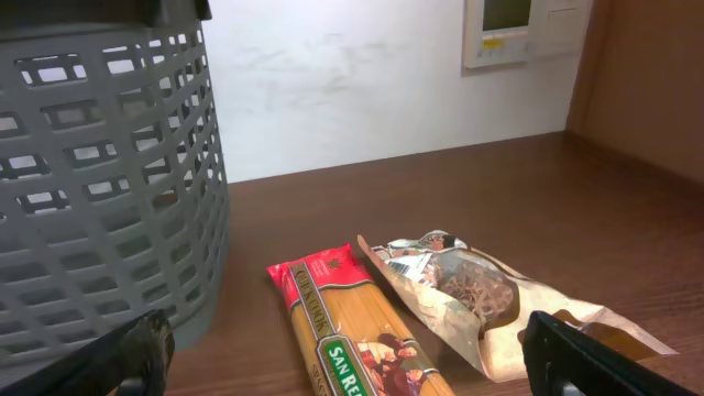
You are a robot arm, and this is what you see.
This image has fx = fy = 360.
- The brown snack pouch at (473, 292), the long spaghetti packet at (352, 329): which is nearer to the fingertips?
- the long spaghetti packet
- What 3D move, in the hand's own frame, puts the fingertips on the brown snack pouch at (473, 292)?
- right 0.101 m, down 0.120 m, forward 0.162 m
